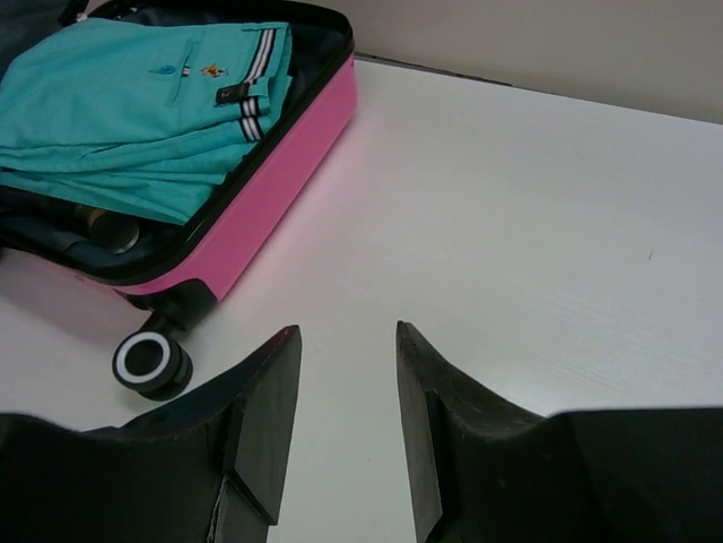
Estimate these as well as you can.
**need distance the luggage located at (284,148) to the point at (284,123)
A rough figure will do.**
2 cm.

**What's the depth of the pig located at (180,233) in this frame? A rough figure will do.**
I can't answer that: there isn't a pig in the photo.

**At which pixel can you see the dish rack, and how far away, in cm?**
I'd need a view that shows the dish rack, and this one doesn't.

